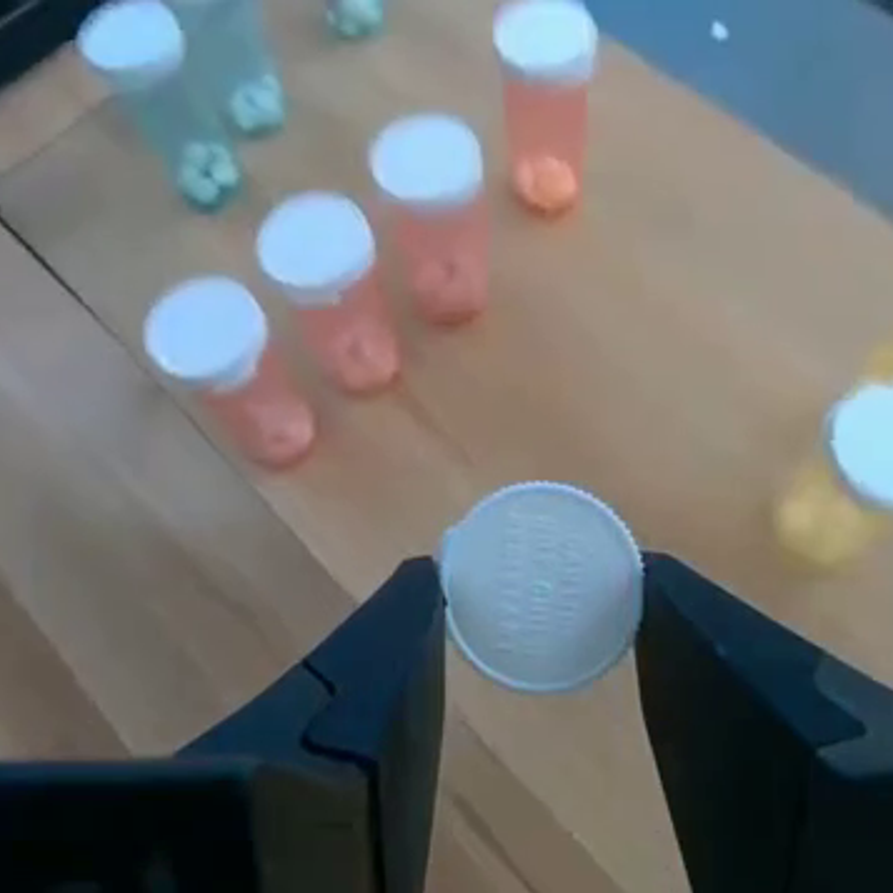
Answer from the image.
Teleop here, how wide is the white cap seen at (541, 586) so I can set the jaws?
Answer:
Probably around 2.4 cm.
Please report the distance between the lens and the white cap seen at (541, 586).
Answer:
9.8 cm or so.
